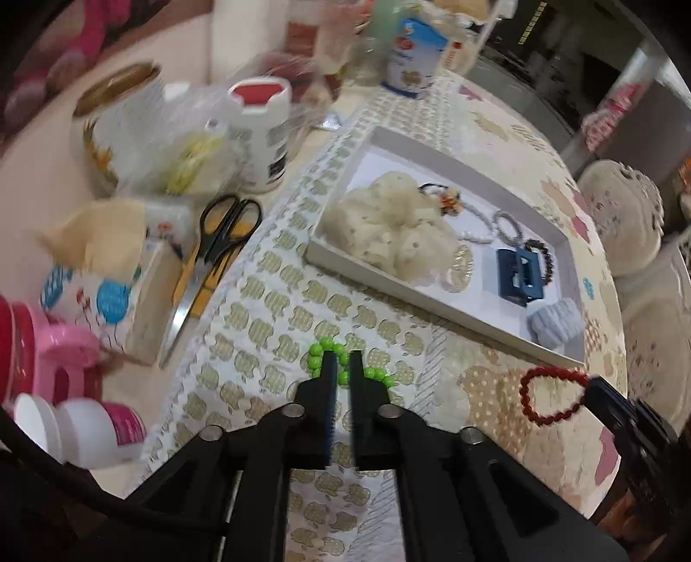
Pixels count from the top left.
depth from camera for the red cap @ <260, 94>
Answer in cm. Roughly 16.0 cm
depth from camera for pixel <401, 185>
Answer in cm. Roughly 24.7 cm
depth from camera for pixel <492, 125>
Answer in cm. Roughly 48.1 cm
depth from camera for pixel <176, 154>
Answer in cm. Roughly 17.3 cm
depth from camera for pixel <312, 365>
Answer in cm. Roughly 18.8 cm
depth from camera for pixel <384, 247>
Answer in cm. Roughly 20.2 cm
